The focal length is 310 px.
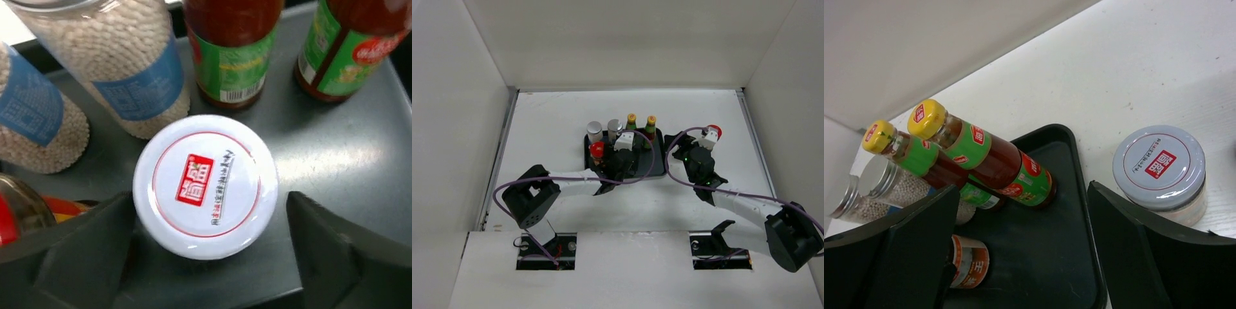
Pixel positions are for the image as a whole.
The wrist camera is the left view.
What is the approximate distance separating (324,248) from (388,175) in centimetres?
16.1

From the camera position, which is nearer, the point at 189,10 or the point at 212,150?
the point at 212,150

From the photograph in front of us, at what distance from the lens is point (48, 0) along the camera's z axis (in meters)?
0.102

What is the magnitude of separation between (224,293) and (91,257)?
12.8 cm

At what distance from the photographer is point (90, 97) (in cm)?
25.1

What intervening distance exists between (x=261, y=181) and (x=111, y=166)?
0.466 ft

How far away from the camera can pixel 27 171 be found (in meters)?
0.237

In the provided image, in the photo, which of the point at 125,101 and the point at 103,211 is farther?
the point at 125,101

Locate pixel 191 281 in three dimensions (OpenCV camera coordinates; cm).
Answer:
(-1.0, 8.6, 20.8)

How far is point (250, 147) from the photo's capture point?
0.130 metres

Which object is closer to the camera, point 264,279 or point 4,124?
point 4,124

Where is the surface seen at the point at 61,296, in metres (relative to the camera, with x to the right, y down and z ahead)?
(-0.039, 0.038, 0.084)

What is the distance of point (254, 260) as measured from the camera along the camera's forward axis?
0.687 ft

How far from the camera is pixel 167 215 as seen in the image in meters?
0.124

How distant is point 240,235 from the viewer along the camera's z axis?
0.398 feet

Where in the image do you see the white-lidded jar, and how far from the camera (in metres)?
(205,186), 0.127 metres

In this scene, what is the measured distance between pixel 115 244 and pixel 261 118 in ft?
0.496

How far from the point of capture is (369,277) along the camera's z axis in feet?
0.207

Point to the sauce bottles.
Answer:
(233, 40)
